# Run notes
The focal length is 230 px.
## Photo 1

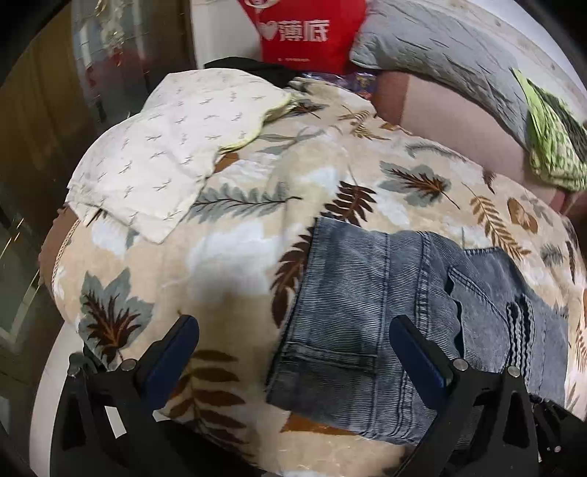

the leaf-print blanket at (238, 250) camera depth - 212 mm.
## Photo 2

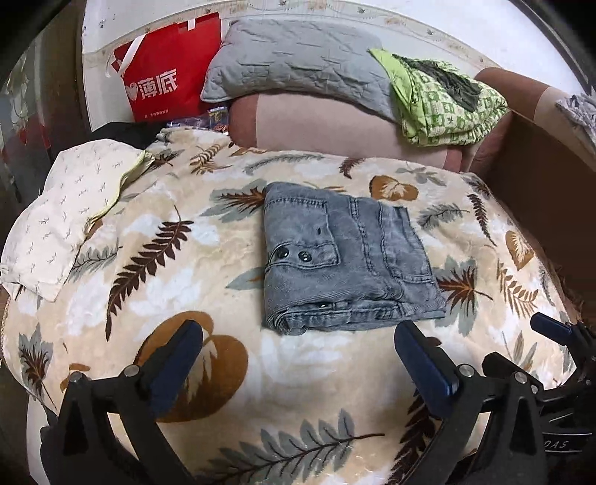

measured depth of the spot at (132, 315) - 209 mm.
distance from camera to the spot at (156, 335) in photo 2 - 200 mm.
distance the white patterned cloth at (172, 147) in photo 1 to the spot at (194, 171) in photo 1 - 64 mm.
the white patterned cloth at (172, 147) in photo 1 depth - 275 mm.
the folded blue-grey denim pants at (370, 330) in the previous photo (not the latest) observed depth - 148 mm.
